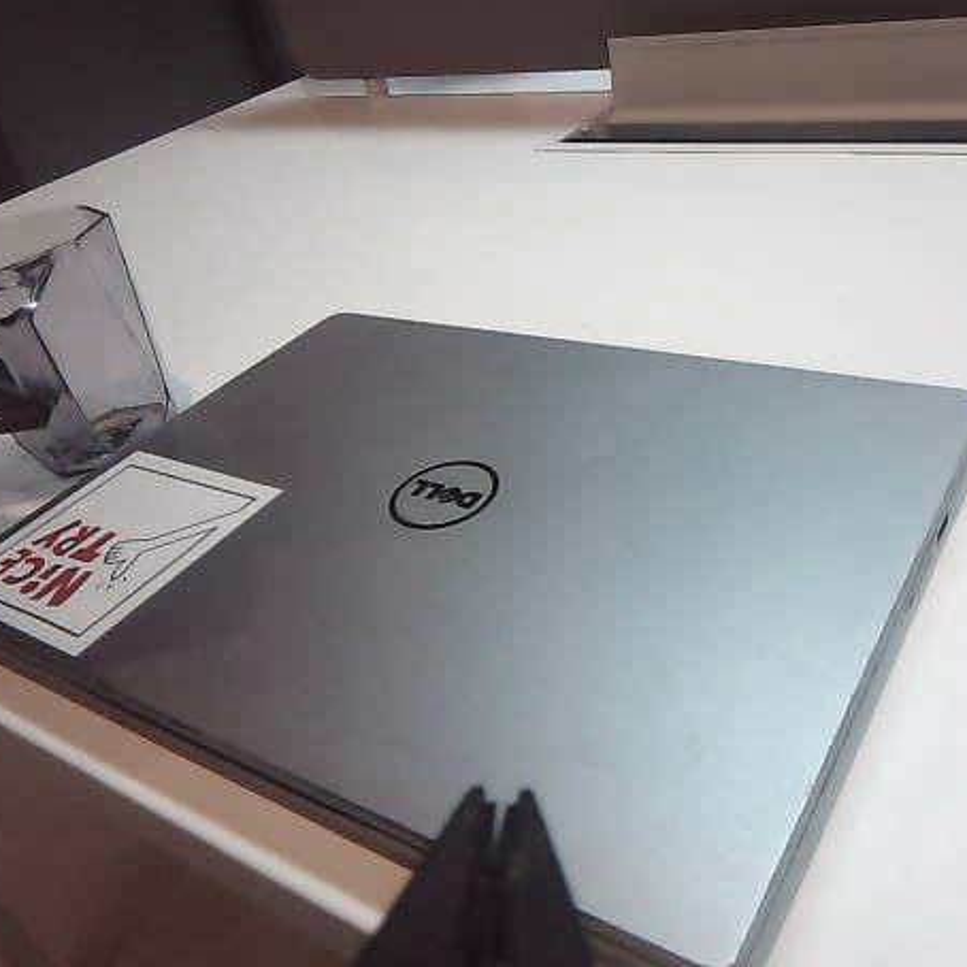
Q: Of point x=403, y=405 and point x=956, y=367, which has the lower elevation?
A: Point x=956, y=367
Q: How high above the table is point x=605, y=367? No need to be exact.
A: ~1 inch
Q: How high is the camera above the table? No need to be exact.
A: ~8 inches
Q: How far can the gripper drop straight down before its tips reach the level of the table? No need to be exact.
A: ~5 inches
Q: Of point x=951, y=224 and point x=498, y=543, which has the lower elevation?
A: Point x=951, y=224
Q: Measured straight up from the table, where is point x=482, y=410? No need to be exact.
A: ~1 inch
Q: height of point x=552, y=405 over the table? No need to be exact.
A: ~1 inch
